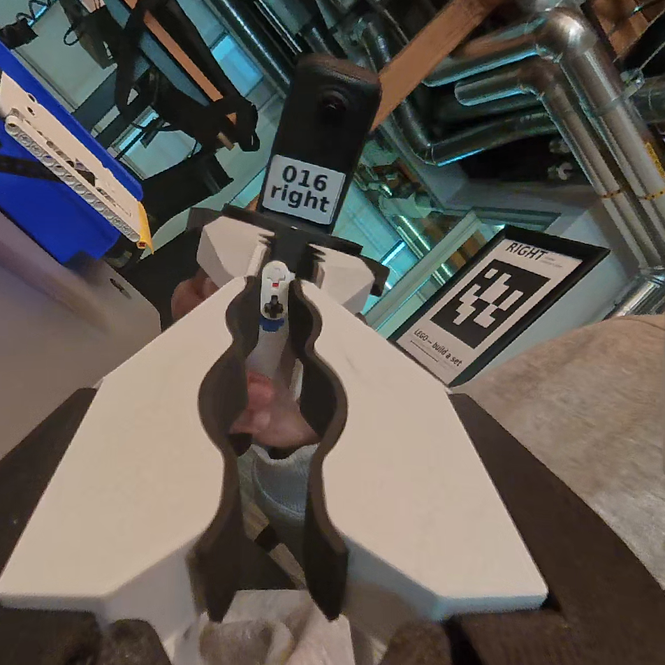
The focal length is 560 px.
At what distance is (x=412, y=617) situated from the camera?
68 mm

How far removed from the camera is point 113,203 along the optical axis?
348mm

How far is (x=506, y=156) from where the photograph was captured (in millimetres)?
4411

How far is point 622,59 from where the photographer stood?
120.16 inches

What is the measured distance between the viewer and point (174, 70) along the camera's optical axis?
167.0 centimetres

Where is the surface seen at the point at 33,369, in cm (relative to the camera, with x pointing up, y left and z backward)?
(-2.0, 16.1, -28.6)

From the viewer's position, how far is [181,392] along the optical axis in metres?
0.092

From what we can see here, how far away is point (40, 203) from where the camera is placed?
1.577 ft

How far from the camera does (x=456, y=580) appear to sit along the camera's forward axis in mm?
67

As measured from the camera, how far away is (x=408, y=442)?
0.282ft
